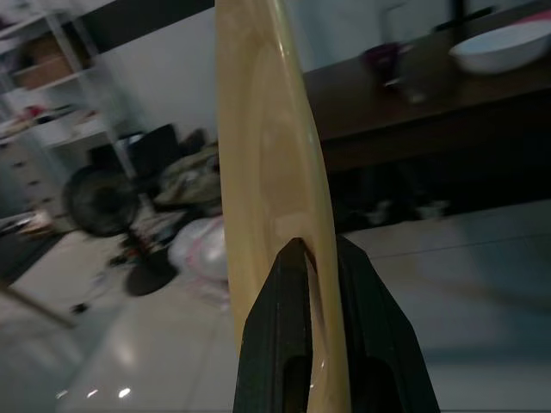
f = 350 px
A string stretched from the spot at (x=305, y=323) to the spot at (x=323, y=286) would measure 0.9 centimetres.
A string stretched from the spot at (x=354, y=274) to the spot at (x=481, y=299) would measure 103.4 centimetres.
A string stretched from the spot at (x=232, y=117) to the spot at (x=421, y=360) would measure 14.1 centimetres.
